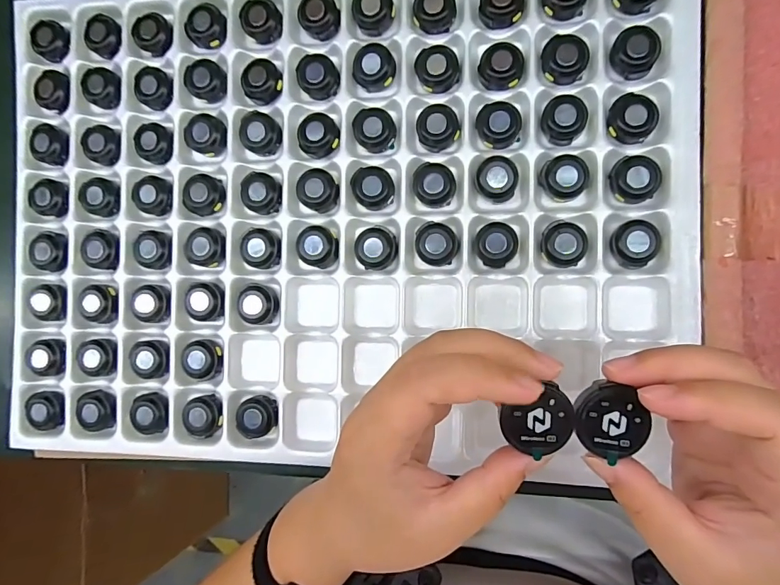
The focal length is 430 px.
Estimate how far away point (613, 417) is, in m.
0.170
